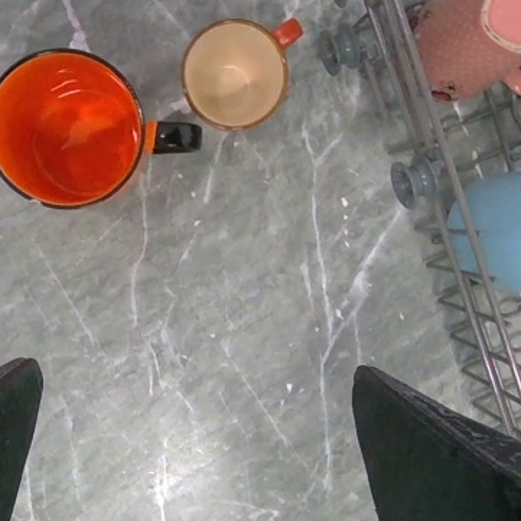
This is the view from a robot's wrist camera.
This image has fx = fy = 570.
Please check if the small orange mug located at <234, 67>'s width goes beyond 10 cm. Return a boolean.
false
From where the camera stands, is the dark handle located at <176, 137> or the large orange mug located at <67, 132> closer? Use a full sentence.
Measured from the camera, the closer of the dark handle located at <176, 137> and the large orange mug located at <67, 132> is the dark handle.
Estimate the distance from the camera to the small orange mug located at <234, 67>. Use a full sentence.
In this image, the depth of the small orange mug located at <234, 67> is roughly 34.4 cm.
